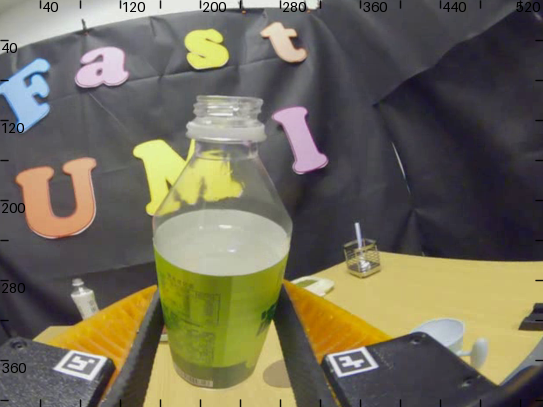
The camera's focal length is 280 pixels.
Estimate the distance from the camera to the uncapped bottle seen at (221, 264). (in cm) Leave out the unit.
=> 10.5
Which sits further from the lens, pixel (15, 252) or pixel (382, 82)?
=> pixel (382, 82)
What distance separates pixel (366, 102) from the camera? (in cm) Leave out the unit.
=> 117.3
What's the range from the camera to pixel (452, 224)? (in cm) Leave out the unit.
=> 101.3
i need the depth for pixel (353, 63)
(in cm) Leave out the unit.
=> 120.4
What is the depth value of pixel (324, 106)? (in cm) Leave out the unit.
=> 110.6
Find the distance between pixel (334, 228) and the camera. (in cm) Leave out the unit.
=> 103.3
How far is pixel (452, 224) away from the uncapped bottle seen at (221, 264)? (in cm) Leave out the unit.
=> 121.8
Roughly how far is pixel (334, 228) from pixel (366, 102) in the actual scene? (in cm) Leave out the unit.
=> 67.9
